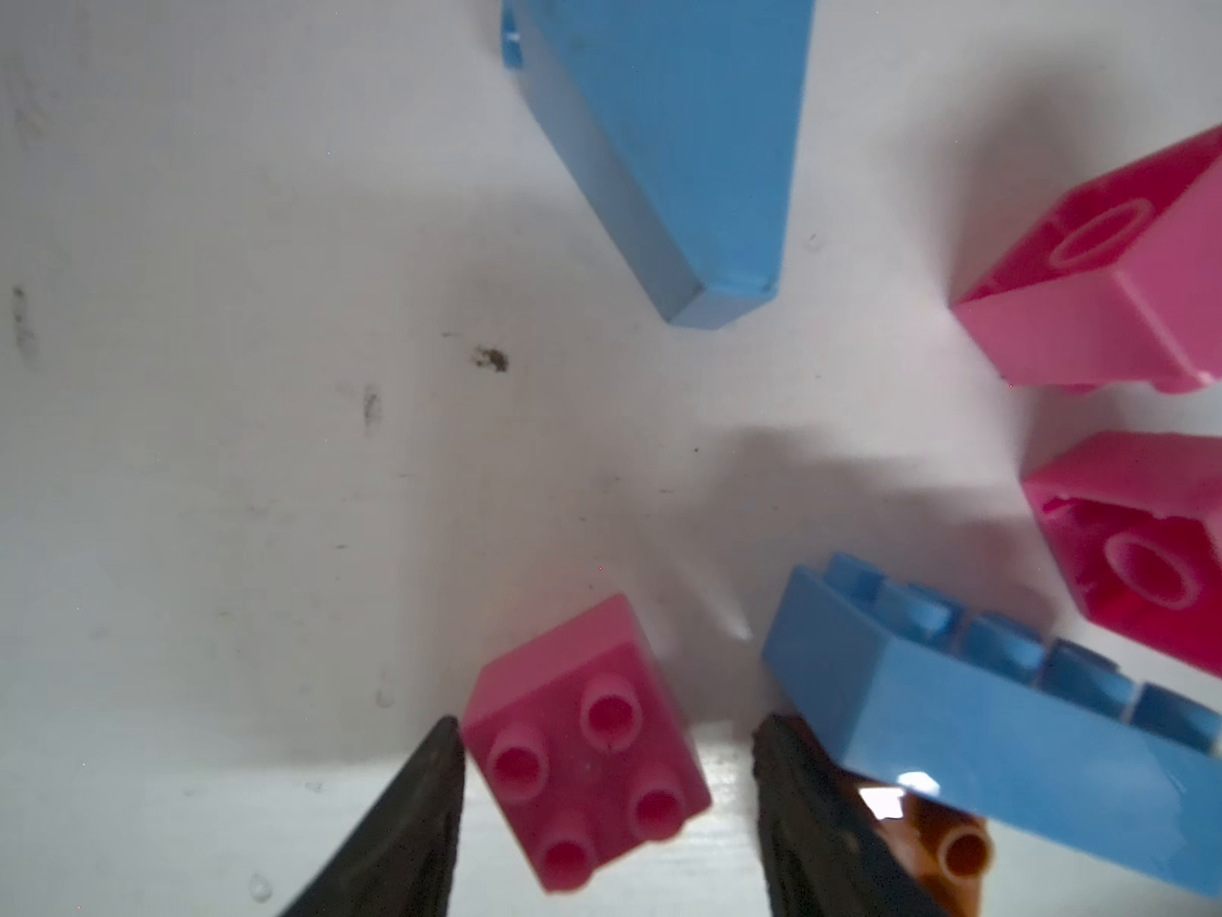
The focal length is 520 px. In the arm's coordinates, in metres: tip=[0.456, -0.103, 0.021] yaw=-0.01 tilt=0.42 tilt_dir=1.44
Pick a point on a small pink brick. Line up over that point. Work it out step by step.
Small pink brick: pixel (583, 763)
Spot straight below the gripper: (603, 746)
Offset right in the image ≈ -0.004 m
Offset up in the image ≈ 0.004 m
Image right, in the arm's axes = (cos(yaw), sin(yaw)) = (cos(-0.01), sin(-0.01)) = (1.000, -0.010)
Image up, in the arm's axes = (-sin(yaw), cos(yaw)) = (0.010, 1.000)
Move = offset right · image right + offset up · image up = -0.004 · (1.000, -0.010) + 0.004 · (0.010, 1.000) = (-0.004, 0.004) m
New position = tip + move = (0.456, -0.103) + (-0.004, 0.004) = (0.452, -0.099) m
Distance to move = √((-0.004)² + 0.004²) = 0.006 m
Already lined up (within 0.02 m)? 0.006 < 0.02, so yes
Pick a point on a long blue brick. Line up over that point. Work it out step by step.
Long blue brick: pixel (1003, 715)
Spot straight below the gripper: (603, 746)
Offset right in the image ≈ 0.056 m
Offset up in the image ≈ 0.016 m
Image right, in the arm's axes = (cos(yaw), sin(yaw)) = (cos(-0.01), sin(-0.01)) = (1.000, -0.010)
Image up, in the arm's axes = (-sin(yaw), cos(yaw)) = (0.010, 1.000)
Move = offset right · image right + offset up · image up = 0.056 · (1.000, -0.010) + 0.016 · (0.010, 1.000) = (0.056, 0.015) m
New position = tip + move = (0.456, -0.103) + (0.056, 0.015) = (0.512, -0.088) m
Distance to move = √(0.056² + 0.015²) = 0.058 m
Already lined up (within 0.02 m)? 0.058 ≥ 0.02, so no
